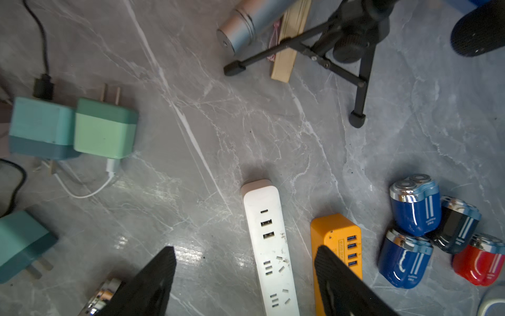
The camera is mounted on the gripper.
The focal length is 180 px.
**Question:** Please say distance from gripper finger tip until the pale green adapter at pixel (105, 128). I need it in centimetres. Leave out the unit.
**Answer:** 15.8

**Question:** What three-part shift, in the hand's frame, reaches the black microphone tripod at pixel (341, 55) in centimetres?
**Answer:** right 7.3, up 9.1, forward 9.2

